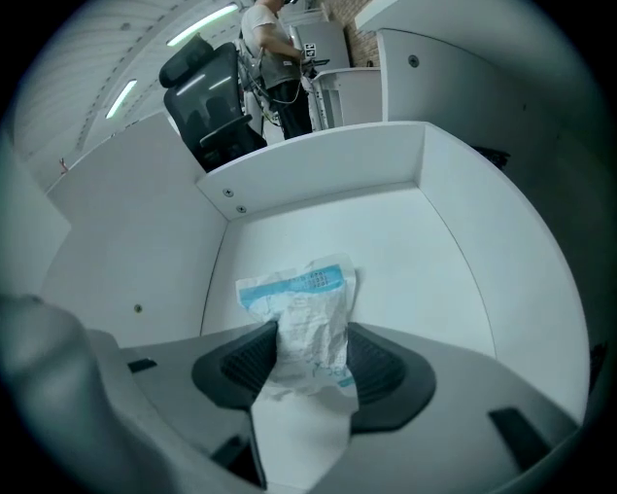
**Question:** What is the depth value of the spot at pixel (x=416, y=197)? Roughly is fine.
**Answer:** about 169 millimeters

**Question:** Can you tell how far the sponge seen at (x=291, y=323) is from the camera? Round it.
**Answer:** I don't see a sponge.

**Question:** Give a pixel on the open white desk drawer, and its distance along the optical axis in millimeters.
**Answer:** (x=318, y=182), 191 millimeters

**Question:** Hey, which is nearer the camera, the crumpled white-and-blue packet or the spot at pixel (x=396, y=259)?
**Answer:** the crumpled white-and-blue packet

